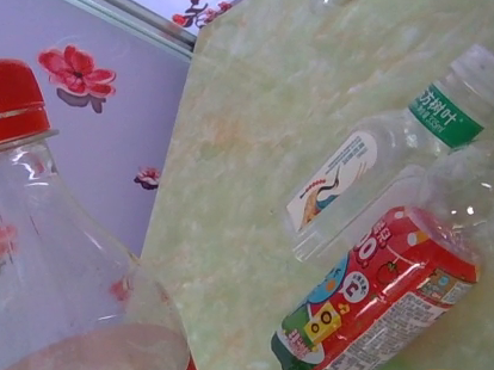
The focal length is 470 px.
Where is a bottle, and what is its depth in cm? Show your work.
Location: (415, 264)
Endpoints: (397, 206), (474, 283)
Span in the image = √((474 - 397)² + (283 - 206)²) = 109 px
Physical span ≈ 5.5 cm
Distance = focal length · physical span / span in the image = 470 · 5.5 / 109 = 23.7 cm
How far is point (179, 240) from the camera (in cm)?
57.7
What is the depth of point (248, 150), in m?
0.502
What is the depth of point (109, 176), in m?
0.716
